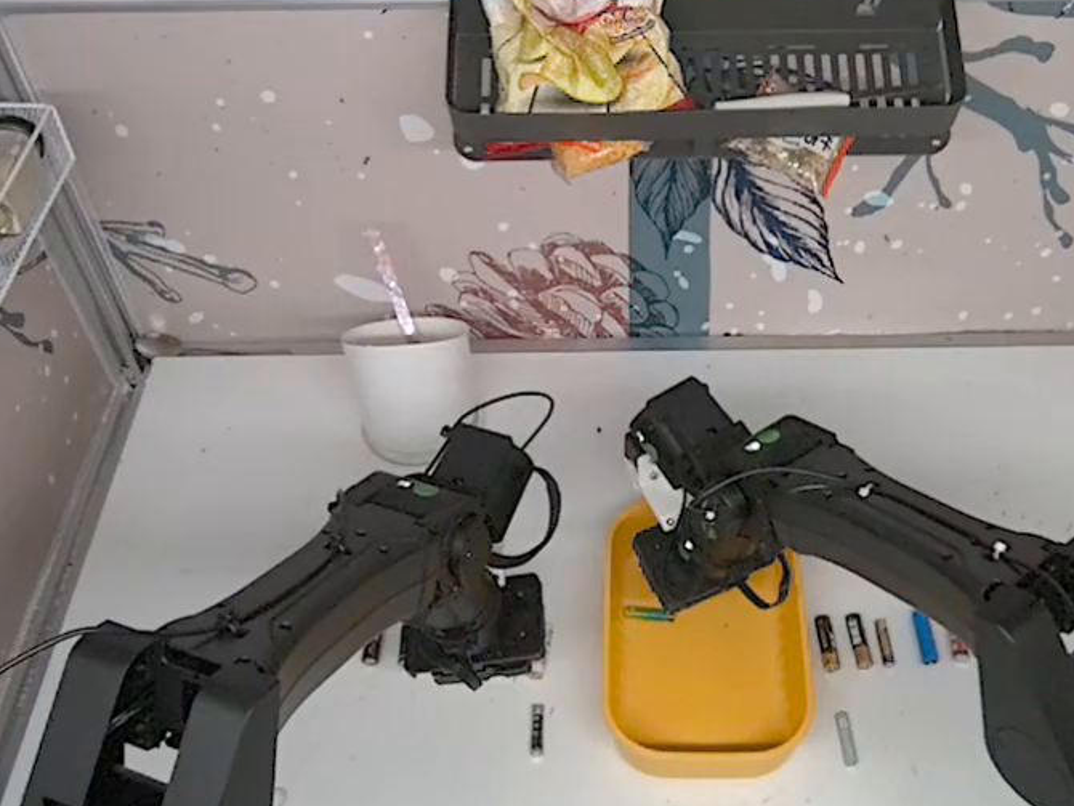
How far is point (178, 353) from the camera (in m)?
1.26
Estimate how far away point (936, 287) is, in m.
1.23
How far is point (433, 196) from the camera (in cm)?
116.7
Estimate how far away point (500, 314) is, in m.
1.26
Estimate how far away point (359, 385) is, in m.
1.07
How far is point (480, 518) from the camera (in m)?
0.71
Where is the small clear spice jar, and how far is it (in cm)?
(0, 159), 88.4 cm
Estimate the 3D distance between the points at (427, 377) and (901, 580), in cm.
52.9
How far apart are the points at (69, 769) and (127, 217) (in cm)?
79.5
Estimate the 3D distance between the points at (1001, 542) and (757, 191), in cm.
63.0
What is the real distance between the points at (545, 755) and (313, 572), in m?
0.41
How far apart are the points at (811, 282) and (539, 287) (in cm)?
29.1
